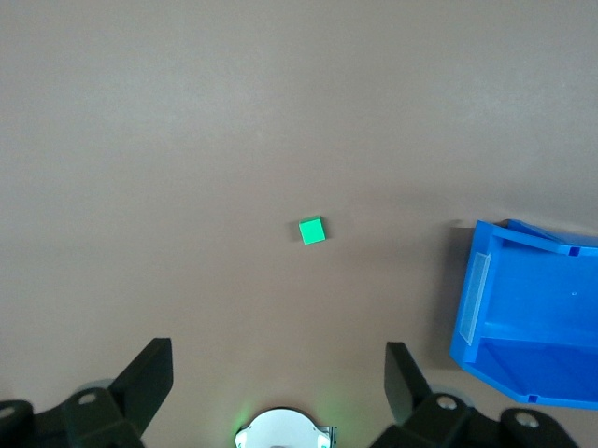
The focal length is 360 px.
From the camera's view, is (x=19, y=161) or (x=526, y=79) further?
(x=19, y=161)

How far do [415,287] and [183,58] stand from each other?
533mm

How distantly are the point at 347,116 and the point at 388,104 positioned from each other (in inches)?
2.60

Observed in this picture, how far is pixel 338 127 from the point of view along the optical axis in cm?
57.4

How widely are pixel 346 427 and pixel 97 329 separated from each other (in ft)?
1.684

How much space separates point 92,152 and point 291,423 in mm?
612

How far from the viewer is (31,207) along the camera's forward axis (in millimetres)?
626

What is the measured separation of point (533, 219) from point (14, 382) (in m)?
1.010

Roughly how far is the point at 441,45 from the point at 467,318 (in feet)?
1.433

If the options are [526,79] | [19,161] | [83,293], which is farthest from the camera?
[83,293]

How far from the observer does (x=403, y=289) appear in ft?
2.074

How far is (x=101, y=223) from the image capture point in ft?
2.057

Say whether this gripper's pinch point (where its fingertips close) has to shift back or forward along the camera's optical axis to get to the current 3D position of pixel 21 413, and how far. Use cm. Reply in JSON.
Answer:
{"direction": "back", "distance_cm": 6.6}

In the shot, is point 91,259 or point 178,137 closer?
point 178,137

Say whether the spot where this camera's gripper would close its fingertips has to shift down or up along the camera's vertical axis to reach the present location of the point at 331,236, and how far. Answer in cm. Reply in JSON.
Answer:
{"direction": "up", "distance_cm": 4.8}

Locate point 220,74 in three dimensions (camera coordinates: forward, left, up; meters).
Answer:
(0.561, 0.127, 0.239)

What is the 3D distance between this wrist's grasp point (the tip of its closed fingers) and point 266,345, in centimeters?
53.2

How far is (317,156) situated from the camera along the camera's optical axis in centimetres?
58.5

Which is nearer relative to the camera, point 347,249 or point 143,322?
point 347,249

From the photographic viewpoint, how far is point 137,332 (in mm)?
675

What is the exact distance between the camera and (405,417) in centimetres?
11.7

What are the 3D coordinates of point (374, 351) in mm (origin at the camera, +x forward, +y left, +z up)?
(663, -133, -227)

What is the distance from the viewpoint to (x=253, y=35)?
54.6cm

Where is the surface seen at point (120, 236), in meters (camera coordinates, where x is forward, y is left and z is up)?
(0.631, 0.319, -0.015)

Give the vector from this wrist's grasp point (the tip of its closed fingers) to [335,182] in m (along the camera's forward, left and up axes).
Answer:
(0.430, -0.066, 0.137)

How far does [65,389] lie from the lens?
28.02 inches

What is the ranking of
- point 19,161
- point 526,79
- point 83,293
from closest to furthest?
point 526,79 → point 19,161 → point 83,293
